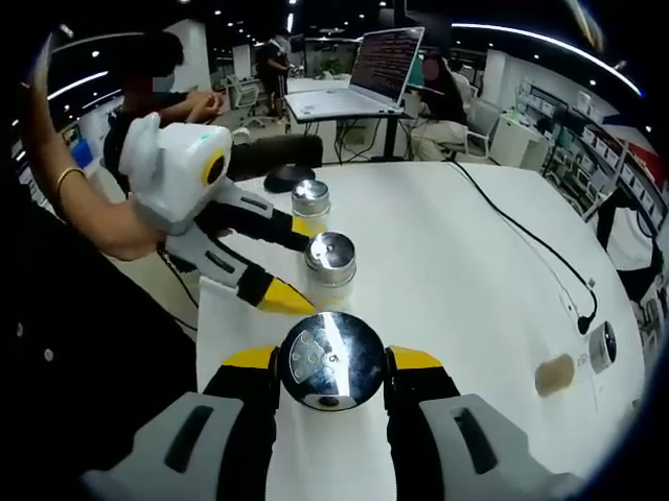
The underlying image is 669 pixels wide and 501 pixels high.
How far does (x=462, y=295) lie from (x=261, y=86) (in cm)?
395.4

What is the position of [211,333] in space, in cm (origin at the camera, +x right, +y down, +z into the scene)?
(-14.2, 9.9, 21.9)

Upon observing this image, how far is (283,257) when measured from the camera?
298mm

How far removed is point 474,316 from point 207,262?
0.976 feet

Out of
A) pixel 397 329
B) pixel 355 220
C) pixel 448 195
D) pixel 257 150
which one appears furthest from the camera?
pixel 257 150

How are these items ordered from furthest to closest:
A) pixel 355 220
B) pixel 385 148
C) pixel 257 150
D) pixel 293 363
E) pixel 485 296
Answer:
pixel 257 150
pixel 385 148
pixel 355 220
pixel 485 296
pixel 293 363

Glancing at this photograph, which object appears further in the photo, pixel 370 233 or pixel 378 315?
pixel 370 233

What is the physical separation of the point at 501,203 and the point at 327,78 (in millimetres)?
2810

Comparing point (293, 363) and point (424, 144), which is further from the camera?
point (424, 144)

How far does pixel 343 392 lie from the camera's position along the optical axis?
0.290 ft

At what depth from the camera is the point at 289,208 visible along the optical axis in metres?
0.370

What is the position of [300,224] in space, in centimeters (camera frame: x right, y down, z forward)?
(-3.2, -2.6, 22.0)

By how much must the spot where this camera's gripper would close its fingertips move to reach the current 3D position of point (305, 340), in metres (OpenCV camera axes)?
(-0.025, -0.008, -0.021)

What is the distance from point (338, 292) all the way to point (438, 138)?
6.274 ft

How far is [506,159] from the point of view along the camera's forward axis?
221.4cm

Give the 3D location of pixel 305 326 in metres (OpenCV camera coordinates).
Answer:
(-0.014, 0.041, 0.113)

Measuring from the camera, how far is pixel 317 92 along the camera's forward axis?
2.007 feet

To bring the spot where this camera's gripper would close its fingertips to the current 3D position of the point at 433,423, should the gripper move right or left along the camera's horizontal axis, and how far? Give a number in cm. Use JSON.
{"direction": "right", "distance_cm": 1.7}

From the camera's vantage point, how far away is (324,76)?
86.92 inches

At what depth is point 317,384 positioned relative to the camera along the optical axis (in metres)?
0.091

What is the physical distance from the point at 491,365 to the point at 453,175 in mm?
448

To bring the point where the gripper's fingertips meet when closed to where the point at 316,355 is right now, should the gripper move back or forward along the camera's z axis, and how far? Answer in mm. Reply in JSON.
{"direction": "back", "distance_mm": 26}

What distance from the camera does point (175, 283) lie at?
108.9cm

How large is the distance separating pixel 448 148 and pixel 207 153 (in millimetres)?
2022

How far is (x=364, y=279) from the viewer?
27.4cm

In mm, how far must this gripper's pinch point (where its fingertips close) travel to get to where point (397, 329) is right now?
124

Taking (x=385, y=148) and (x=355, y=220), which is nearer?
(x=355, y=220)
